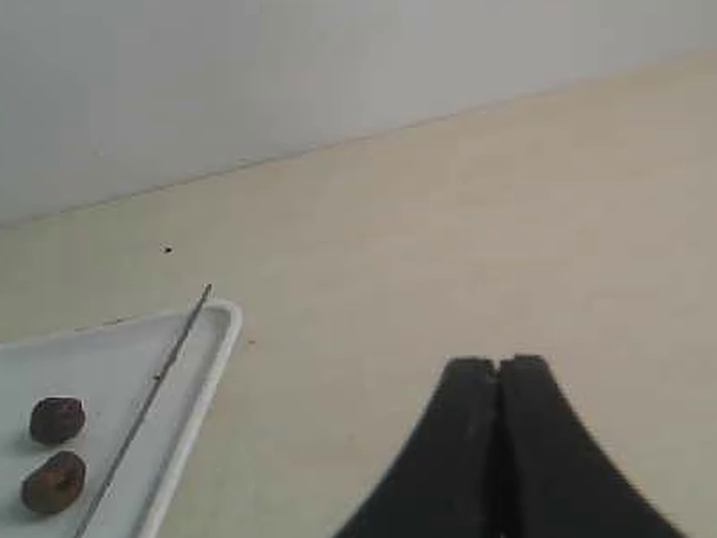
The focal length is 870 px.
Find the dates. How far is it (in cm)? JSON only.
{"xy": [57, 421], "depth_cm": 44.7}
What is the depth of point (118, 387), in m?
0.483
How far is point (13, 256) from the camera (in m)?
0.670
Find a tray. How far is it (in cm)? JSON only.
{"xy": [185, 411], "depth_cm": 45.0}
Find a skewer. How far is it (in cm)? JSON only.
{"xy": [132, 435], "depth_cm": 44.4}
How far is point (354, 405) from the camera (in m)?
0.423
